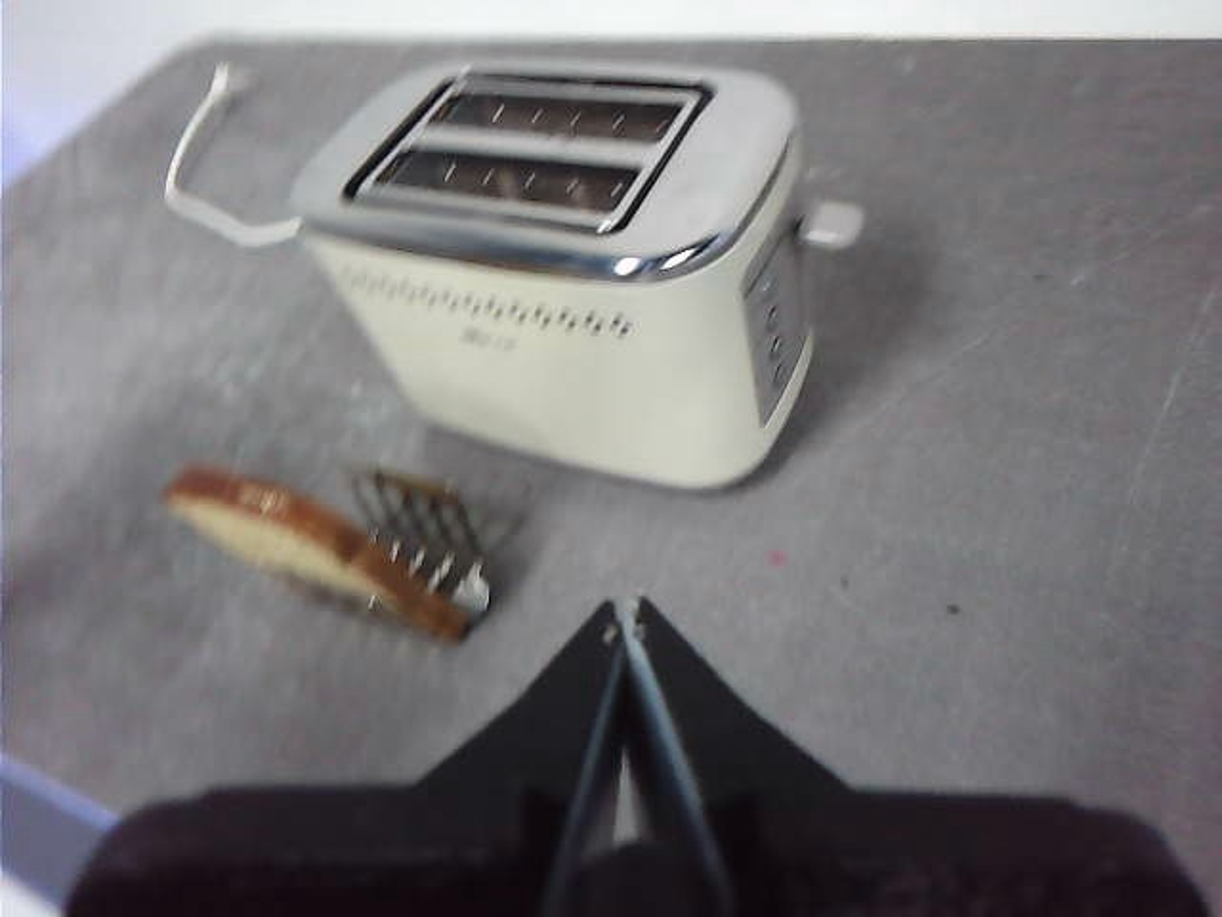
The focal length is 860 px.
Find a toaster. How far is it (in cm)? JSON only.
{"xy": [562, 243], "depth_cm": 37.1}
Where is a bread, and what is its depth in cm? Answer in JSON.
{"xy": [264, 524], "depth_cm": 37.2}
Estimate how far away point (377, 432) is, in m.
0.587
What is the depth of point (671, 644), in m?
0.112
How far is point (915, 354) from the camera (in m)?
0.530
